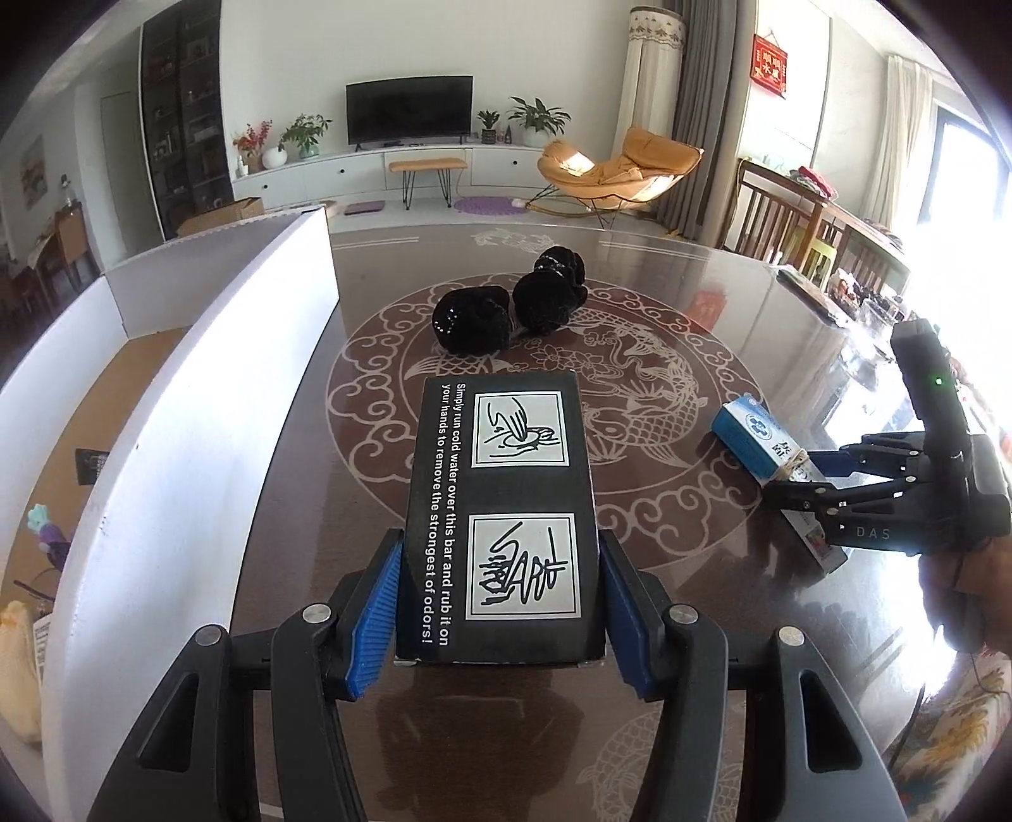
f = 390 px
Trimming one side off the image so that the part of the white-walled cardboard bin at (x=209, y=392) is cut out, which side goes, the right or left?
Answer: Left
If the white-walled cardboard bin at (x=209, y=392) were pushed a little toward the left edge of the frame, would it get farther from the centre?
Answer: Yes
